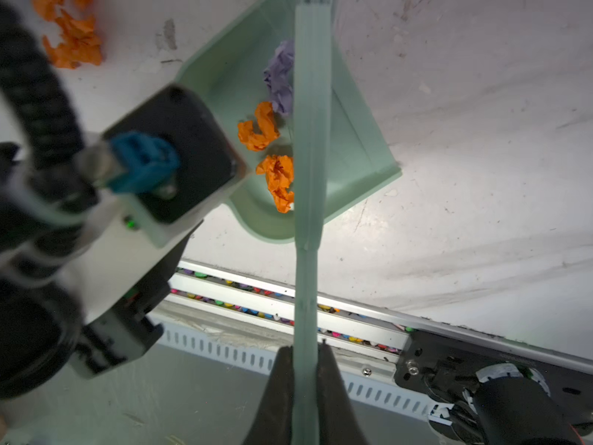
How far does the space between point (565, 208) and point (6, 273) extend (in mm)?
309

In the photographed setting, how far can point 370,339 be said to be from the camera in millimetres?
268

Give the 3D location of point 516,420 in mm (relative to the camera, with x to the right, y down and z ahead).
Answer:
(176, 148, 200)

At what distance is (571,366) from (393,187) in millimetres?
243

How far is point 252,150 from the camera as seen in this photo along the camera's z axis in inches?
7.76

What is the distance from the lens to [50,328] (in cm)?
10.1

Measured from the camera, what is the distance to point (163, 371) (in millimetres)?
349

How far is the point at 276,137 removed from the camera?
7.54 inches

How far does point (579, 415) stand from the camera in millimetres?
245

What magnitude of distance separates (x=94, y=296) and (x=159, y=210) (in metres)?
0.057

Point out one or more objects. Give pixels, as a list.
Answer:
- matching brush (310, 173)

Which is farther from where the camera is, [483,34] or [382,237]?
[382,237]

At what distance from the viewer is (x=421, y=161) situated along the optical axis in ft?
0.621

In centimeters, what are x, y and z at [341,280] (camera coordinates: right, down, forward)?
(4.4, 5.2, 24.3)

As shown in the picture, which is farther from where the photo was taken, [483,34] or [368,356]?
[368,356]

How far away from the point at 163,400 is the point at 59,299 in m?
0.363

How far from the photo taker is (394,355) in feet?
0.878
